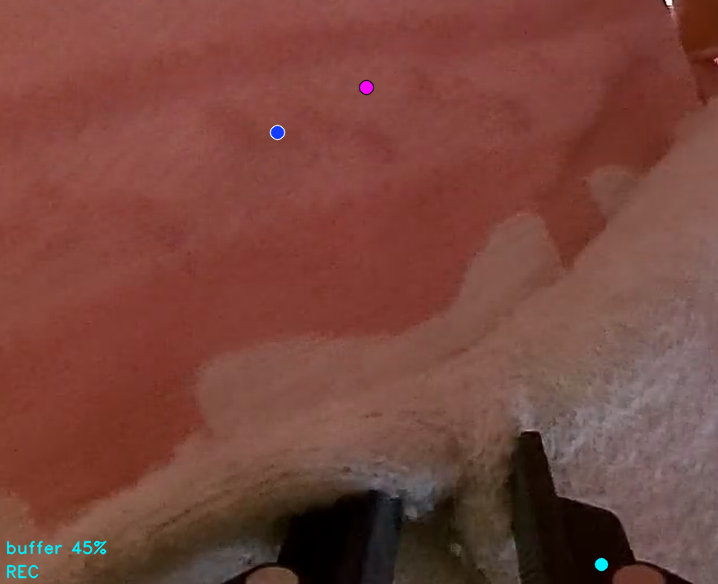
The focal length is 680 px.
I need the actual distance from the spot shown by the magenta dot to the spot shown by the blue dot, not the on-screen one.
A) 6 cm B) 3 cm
B
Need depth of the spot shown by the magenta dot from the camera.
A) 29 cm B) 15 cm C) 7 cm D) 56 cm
B
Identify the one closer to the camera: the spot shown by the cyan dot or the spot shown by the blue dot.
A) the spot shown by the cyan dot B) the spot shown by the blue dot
A
